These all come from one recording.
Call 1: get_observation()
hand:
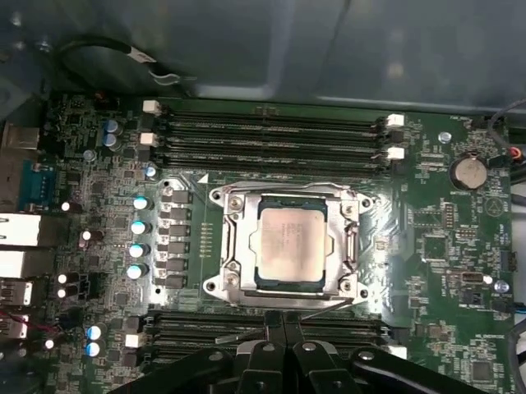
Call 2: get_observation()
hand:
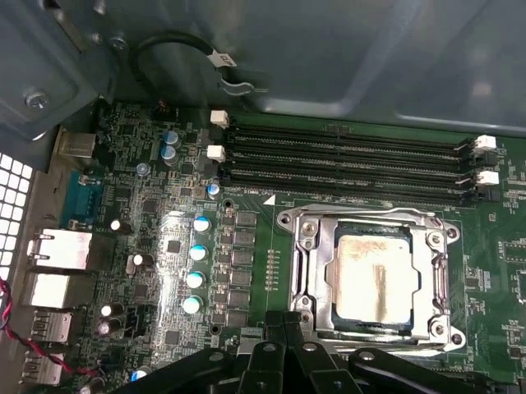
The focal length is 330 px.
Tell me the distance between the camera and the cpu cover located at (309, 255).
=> The cpu cover located at (309, 255) sits about 0.172 m away.
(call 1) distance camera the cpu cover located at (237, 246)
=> The cpu cover located at (237, 246) sits about 0.196 m away.
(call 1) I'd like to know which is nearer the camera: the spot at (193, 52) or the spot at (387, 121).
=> The closer one is the spot at (193, 52).
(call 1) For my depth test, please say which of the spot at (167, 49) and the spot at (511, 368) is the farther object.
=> The spot at (511, 368) is further.
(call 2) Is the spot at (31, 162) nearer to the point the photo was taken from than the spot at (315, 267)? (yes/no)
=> Yes
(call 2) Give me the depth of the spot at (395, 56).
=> Estimated at 0.141 m.
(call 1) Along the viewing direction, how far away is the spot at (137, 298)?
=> The spot at (137, 298) sits about 0.196 m away.
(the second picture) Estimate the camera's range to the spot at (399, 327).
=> 0.165 m or so.
